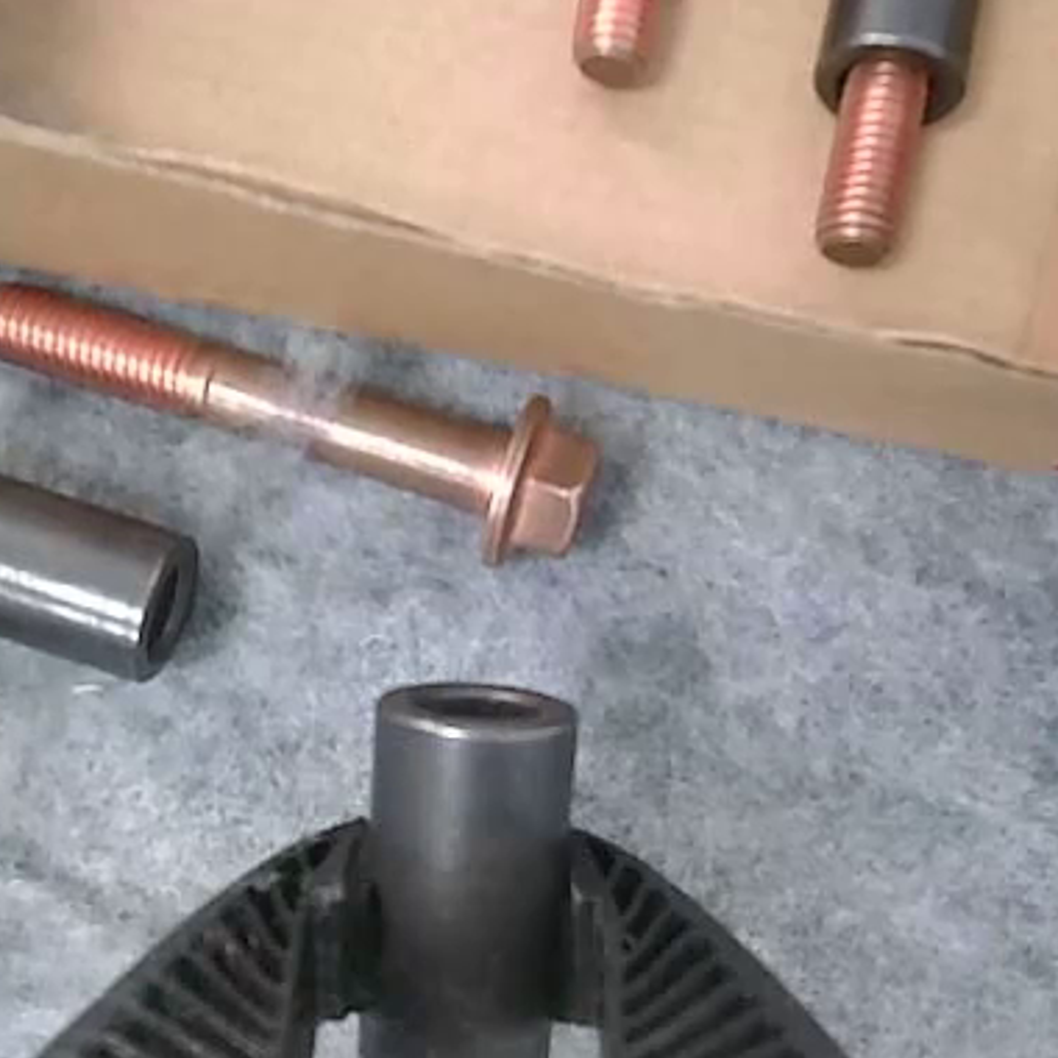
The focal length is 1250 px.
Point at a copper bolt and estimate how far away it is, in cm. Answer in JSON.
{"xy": [296, 410], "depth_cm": 14.7}
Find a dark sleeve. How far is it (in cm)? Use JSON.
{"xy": [466, 831], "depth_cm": 11.0}
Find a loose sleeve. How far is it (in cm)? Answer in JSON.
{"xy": [23, 558], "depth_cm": 13.8}
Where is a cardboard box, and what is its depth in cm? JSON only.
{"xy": [463, 243], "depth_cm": 11.9}
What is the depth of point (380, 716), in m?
0.11
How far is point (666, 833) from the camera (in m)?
0.15
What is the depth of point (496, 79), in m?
0.17
